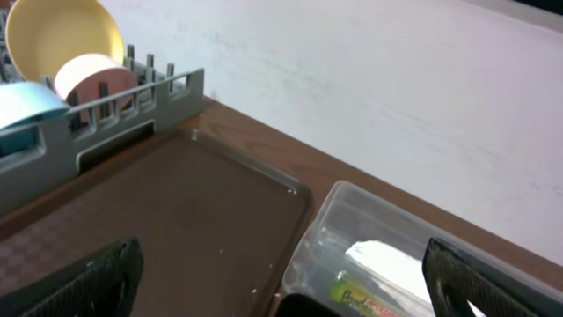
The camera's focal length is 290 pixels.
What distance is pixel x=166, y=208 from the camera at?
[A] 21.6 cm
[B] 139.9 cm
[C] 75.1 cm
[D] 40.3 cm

[D] 40.3 cm

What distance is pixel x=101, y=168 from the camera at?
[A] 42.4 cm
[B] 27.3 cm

[A] 42.4 cm

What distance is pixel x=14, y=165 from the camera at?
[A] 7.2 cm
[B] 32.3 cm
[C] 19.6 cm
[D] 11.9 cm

[B] 32.3 cm

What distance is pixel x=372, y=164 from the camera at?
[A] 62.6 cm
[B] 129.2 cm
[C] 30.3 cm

[A] 62.6 cm

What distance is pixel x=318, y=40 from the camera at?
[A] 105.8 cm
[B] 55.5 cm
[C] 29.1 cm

[B] 55.5 cm

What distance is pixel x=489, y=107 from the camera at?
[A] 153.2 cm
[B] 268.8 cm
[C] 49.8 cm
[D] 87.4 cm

[C] 49.8 cm

